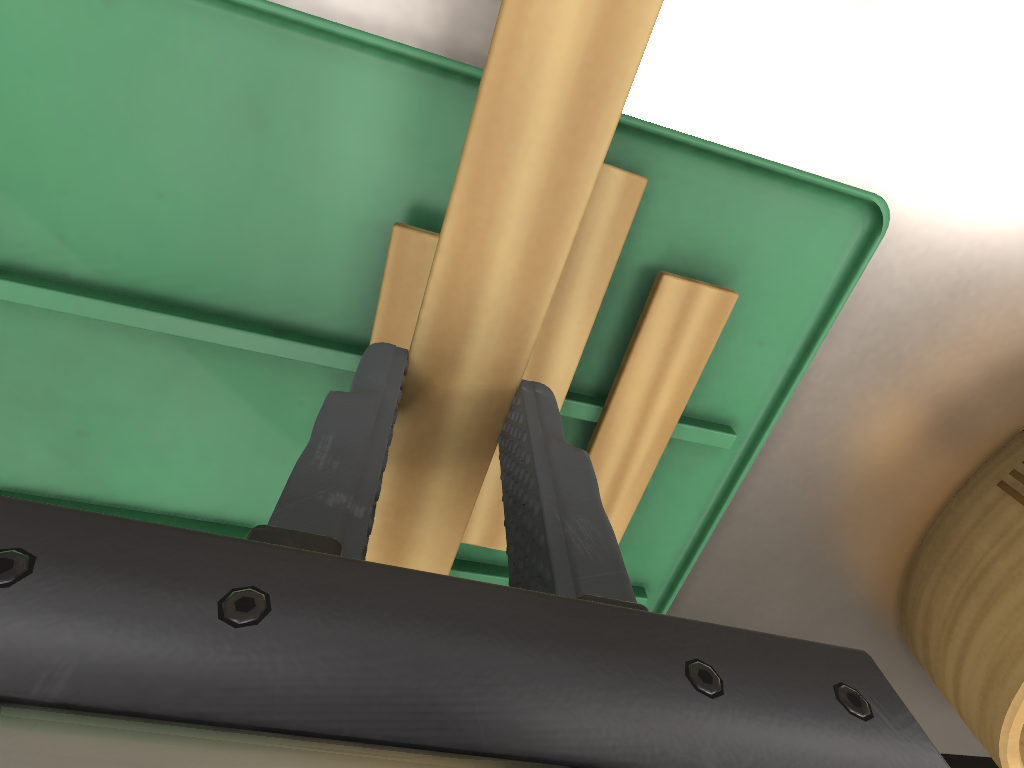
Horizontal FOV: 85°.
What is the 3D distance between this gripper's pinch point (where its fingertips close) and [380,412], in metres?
0.039

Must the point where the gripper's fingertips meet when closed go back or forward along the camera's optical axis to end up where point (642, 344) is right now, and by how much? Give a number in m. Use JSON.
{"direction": "forward", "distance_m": 0.051}

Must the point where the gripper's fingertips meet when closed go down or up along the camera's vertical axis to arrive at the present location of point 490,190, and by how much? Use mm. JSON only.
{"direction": "up", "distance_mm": 45}

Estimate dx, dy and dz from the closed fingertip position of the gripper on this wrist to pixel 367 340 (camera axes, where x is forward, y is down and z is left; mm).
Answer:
(58, -19, 39)

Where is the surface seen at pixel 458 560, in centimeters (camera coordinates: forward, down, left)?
(26.5, 8.4, 2.5)

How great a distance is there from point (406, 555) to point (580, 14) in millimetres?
147

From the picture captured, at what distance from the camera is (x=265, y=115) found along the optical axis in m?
0.172

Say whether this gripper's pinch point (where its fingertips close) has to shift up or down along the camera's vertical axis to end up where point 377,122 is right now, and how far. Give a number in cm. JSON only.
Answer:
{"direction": "up", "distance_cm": 8.5}

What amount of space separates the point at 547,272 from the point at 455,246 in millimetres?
22

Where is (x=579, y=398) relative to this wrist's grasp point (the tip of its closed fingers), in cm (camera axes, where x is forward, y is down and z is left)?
(7.1, 0.3, -4.2)

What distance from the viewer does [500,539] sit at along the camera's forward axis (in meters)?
0.236

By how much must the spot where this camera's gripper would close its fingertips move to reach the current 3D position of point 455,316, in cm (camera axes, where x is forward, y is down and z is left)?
(-1.6, -1.9, -0.2)

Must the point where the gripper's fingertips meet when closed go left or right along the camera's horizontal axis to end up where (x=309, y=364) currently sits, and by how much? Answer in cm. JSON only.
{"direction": "left", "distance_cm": 6.2}

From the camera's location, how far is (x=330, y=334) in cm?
20.8

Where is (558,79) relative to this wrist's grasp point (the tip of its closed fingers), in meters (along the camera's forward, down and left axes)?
(-0.039, -0.065, -0.025)

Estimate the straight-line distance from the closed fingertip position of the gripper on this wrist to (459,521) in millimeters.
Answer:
41

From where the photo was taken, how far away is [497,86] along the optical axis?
11.3 cm

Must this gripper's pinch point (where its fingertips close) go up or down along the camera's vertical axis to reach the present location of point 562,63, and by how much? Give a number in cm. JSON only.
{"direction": "up", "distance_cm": 6.7}

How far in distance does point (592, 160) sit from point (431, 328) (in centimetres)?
5.3

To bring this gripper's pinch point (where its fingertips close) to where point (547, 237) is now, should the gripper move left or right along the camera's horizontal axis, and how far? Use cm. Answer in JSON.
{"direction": "right", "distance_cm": 2.4}
